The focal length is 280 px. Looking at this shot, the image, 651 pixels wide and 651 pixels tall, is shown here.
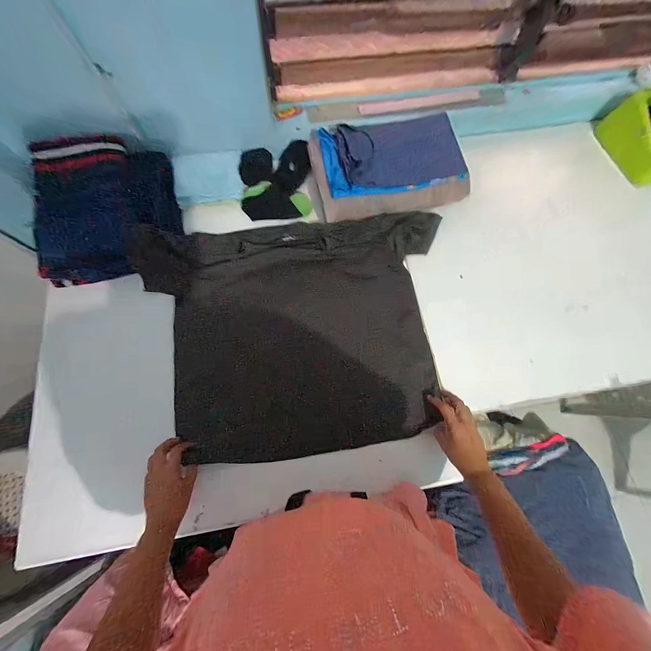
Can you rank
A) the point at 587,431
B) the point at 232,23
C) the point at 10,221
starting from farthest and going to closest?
the point at 587,431 → the point at 10,221 → the point at 232,23

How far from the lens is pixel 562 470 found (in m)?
0.726

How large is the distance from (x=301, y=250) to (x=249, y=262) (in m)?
0.123

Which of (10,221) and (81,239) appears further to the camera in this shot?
(10,221)

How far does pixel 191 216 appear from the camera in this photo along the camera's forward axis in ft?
2.165

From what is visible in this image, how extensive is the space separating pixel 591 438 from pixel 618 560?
2.186 feet

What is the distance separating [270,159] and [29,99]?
480 mm

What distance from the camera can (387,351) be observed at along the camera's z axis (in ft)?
1.966

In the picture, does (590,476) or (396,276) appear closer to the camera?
(396,276)

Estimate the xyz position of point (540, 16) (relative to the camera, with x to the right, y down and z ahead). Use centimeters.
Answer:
(46.3, -66.3, 61.0)

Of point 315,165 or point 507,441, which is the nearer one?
point 315,165

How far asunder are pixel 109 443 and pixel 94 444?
3.3cm

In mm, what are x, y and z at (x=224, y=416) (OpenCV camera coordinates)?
(-197, 178, 552)

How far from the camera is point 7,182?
2.059 feet

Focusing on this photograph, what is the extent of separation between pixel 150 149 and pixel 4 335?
2.715ft

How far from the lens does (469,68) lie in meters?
0.716

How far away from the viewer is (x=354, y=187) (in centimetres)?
60.2

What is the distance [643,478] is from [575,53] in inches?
58.40

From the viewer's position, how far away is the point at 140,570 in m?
0.395

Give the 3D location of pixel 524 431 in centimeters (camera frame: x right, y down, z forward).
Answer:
(55.2, 29.5, 78.9)

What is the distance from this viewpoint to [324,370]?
2.031 feet

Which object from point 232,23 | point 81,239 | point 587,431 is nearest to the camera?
point 232,23

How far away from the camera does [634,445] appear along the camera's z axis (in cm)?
110.5
